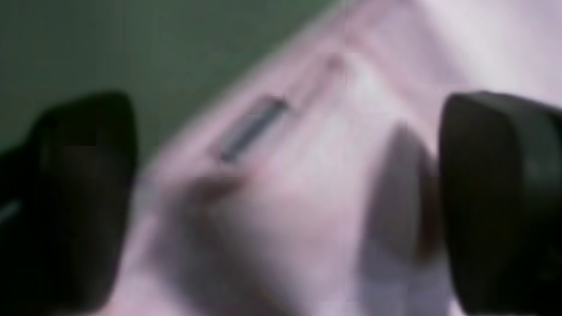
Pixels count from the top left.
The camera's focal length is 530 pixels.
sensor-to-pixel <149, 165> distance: 11.9 centimetres.
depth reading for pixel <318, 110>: 12.3 centimetres.
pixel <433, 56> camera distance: 13.2 centimetres.
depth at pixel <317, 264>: 11.9 centimetres.
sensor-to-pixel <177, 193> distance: 11.6 centimetres.
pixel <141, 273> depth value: 11.5 centimetres.
